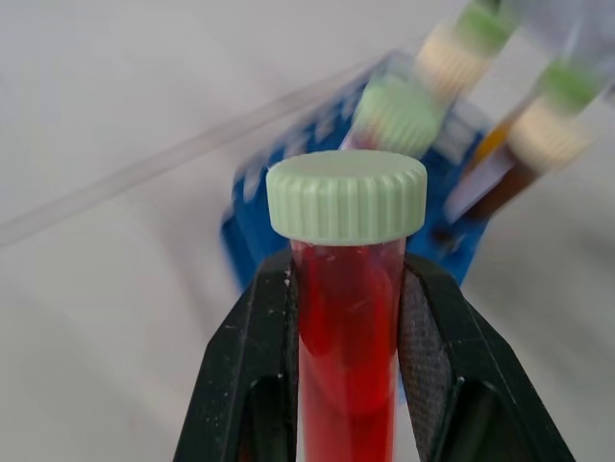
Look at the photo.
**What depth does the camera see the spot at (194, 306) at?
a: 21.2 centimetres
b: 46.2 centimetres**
a

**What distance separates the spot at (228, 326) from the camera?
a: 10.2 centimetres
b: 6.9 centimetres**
b

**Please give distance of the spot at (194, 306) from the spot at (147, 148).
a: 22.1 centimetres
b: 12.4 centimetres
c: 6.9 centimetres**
b

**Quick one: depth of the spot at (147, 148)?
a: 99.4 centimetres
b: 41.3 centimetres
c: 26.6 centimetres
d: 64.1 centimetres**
c

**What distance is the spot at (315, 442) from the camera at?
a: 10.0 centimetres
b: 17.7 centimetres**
a

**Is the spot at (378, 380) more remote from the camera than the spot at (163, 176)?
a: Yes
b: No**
b

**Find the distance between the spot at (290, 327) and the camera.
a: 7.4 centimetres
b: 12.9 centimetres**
a

